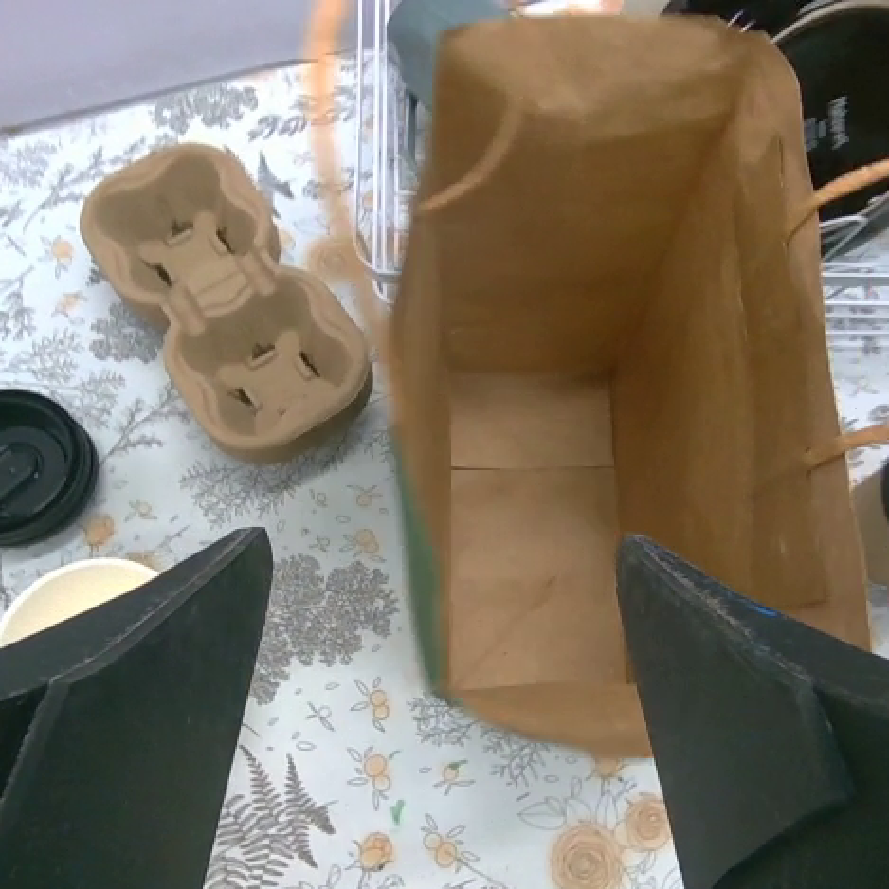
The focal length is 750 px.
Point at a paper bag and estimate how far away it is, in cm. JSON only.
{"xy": [611, 361], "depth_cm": 45.2}
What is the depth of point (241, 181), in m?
0.46
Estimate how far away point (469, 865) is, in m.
0.41
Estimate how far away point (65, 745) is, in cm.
7.2
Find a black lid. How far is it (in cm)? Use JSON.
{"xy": [4, 465], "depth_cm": 43.7}
